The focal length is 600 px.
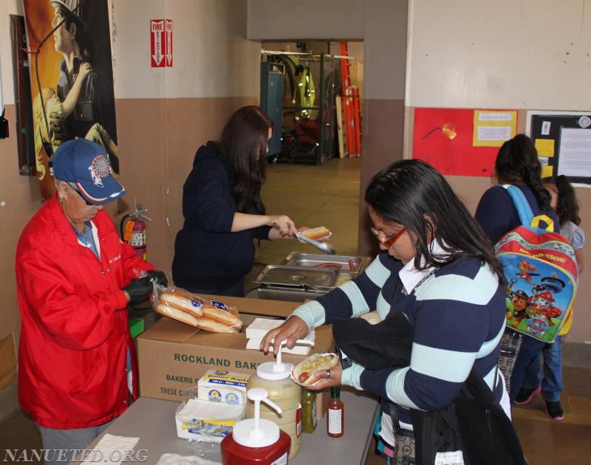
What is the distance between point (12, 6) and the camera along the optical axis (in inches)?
136

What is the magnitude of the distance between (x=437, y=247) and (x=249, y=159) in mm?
1510

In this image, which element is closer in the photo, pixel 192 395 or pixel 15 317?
pixel 192 395

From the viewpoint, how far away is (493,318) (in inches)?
60.3

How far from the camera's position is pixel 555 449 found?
11.1ft

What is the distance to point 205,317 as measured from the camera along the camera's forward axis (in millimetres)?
2020

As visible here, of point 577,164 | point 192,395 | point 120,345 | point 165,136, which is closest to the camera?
point 192,395

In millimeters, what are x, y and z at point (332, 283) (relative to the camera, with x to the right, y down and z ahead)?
(193, 267, 3170)

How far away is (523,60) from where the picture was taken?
13.2 feet

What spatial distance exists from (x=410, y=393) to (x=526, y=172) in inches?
70.1

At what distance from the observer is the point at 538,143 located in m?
4.11

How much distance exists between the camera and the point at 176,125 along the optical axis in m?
5.13

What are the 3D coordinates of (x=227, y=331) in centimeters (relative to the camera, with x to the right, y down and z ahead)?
(-23, 33, 201)

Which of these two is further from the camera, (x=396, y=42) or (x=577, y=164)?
(x=396, y=42)

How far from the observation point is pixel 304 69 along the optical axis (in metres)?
13.8

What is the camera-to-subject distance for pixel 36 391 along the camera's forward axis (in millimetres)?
2086

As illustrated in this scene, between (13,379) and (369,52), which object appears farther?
(369,52)

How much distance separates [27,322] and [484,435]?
4.95 ft

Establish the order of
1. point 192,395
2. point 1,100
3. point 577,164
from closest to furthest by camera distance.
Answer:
point 192,395 → point 1,100 → point 577,164

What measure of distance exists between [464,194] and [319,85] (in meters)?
10.2

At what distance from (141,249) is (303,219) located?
428 cm

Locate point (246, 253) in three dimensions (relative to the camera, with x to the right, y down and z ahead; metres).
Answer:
(-0.25, 0.11, 3.05)

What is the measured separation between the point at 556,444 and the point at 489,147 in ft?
6.41
